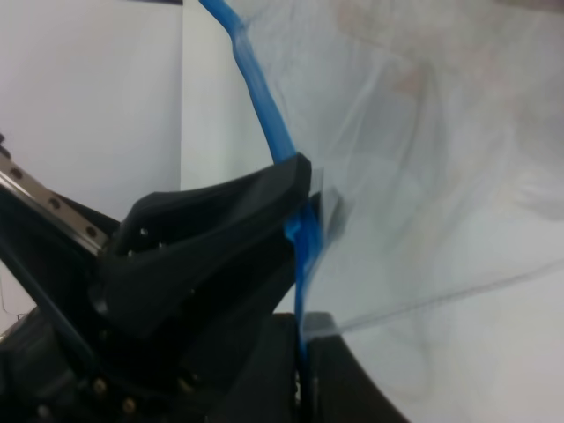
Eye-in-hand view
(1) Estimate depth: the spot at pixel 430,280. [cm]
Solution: 32.8 cm
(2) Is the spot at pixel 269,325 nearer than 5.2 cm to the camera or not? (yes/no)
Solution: No
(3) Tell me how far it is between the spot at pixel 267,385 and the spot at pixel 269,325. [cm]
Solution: 2.2 cm
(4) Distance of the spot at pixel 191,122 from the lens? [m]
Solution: 0.747 m
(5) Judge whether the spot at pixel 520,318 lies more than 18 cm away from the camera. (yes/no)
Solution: Yes
